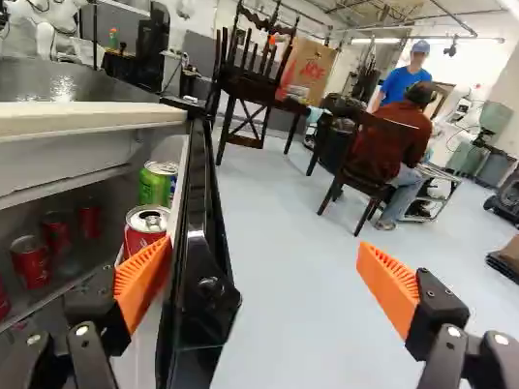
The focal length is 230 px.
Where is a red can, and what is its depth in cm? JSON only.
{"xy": [30, 255], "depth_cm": 43.4}
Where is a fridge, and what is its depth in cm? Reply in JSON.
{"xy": [28, 159], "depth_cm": 33.2}
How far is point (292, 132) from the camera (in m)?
3.339
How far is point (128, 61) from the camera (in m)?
2.295
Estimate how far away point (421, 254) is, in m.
1.941
